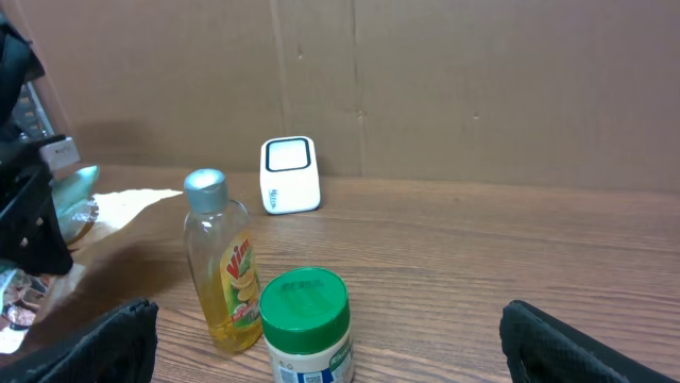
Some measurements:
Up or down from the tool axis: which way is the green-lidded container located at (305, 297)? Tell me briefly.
The gripper should go down.
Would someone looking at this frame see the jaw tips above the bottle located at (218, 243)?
No.
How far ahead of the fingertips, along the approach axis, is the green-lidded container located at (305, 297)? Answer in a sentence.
The fingertips would draw level with the green-lidded container located at (305, 297) after a forward move of 12.4 cm.
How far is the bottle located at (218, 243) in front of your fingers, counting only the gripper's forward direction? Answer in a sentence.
In the gripper's forward direction, the gap from the tips to the bottle located at (218, 243) measures 15.7 cm.
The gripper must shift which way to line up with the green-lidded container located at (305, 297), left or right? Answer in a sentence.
With the gripper as reference, the green-lidded container located at (305, 297) sits to the left.
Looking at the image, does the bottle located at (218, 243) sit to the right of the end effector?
no
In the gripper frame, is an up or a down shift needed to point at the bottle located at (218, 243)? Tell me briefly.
Shift down.
